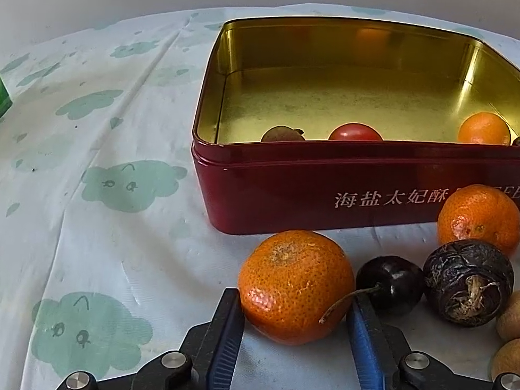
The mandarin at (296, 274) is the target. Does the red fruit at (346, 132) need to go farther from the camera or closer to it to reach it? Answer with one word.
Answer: closer
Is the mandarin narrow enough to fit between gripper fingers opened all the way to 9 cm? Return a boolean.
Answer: True
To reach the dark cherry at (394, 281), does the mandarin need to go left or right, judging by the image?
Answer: right
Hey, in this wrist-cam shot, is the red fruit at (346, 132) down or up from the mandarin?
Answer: up
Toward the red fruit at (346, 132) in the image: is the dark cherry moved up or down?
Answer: up
